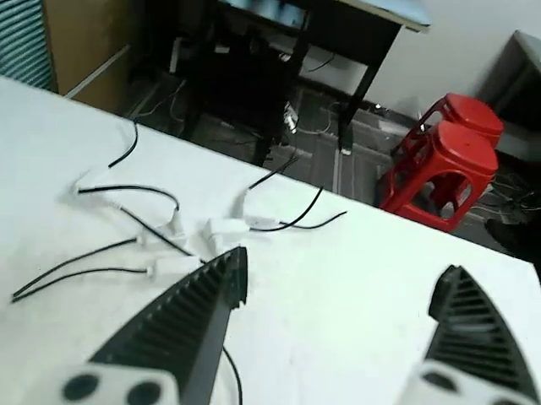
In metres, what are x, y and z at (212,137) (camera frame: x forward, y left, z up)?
(1.799, 0.310, 0.310)

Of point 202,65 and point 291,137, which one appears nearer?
point 202,65

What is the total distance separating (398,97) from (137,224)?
2.034m

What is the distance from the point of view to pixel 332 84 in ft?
7.225

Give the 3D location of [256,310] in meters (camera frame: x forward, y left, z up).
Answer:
(0.454, 0.026, -0.128)

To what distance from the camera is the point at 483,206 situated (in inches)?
80.01

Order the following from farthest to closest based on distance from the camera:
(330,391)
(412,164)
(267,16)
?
(412,164) > (267,16) > (330,391)

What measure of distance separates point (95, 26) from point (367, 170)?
133.1cm

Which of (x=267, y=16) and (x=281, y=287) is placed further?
(x=267, y=16)

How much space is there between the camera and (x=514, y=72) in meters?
2.009

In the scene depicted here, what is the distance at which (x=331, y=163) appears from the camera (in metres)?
1.911

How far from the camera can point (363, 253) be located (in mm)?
565

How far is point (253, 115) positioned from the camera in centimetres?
151.2

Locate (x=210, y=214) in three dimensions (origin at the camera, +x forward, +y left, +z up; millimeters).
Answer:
(536, 96, -17)

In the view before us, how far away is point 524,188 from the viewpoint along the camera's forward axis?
2.287 m

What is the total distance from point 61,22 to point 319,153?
1.218m

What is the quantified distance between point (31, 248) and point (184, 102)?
1.595 m

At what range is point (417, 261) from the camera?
584 mm

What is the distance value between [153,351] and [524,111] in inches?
91.44

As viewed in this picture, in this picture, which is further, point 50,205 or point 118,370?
point 50,205

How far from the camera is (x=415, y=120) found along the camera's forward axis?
89.52 inches

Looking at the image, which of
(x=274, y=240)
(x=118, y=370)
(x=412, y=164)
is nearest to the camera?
(x=118, y=370)

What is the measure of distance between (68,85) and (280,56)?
3.080ft
